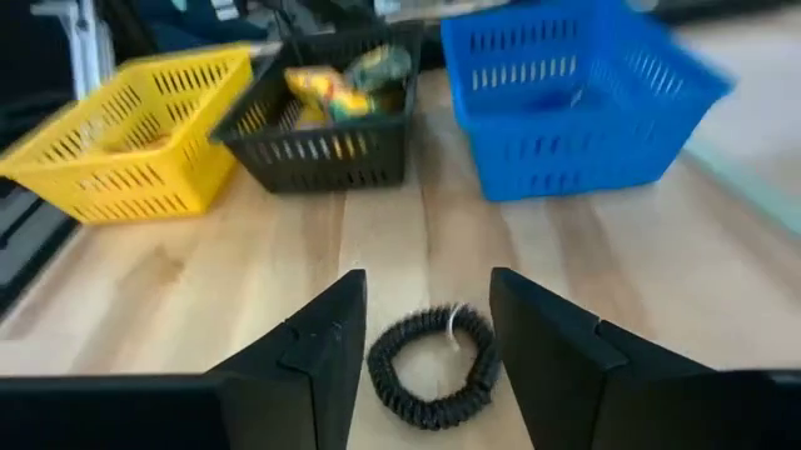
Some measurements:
Q1. State whether the blue basket near (x=585, y=98) appears left or right of the gripper.
[a] left
[b] right
A1. b

Q2. State whether the black basket near (x=346, y=155) appears left or right of the gripper.
[a] left
[b] right
A2. a

Q3. State whether the yellow basket near (x=120, y=161) appears left or right of the gripper.
[a] left
[b] right
A3. a

Q4. From where this photo was taken, how far away is the blue basket near (x=585, y=98)?
[a] 28.9 cm
[b] 62.9 cm
A4. a

Q5. How far does the black basket near (x=346, y=155) lie from the point of view of this shot?
[a] 22.5 cm
[b] 12.0 cm
A5. a

Q6. In the wrist-mounted camera's picture, how far above or below the tool's aim does the yellow basket near (x=120, y=161) appear in centimeters?
A6. Up by 1.0 cm.

